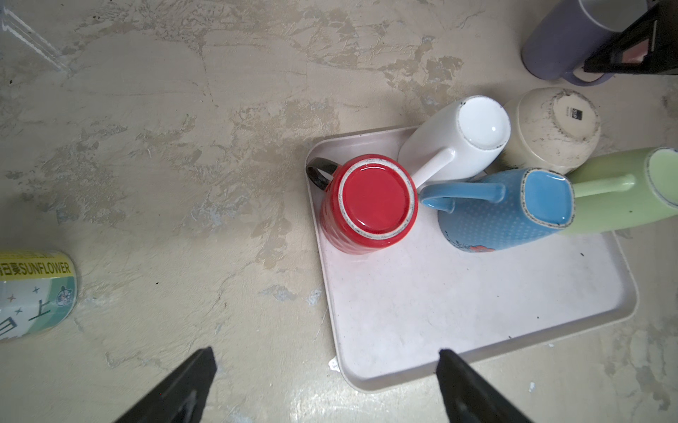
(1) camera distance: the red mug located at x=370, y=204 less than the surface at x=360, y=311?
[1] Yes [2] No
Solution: [1] Yes
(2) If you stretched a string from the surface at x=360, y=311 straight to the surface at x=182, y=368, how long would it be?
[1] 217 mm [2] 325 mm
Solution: [1] 217 mm
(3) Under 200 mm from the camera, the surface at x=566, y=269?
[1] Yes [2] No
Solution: [2] No
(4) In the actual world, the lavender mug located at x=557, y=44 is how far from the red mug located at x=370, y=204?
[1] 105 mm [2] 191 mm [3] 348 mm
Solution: [3] 348 mm
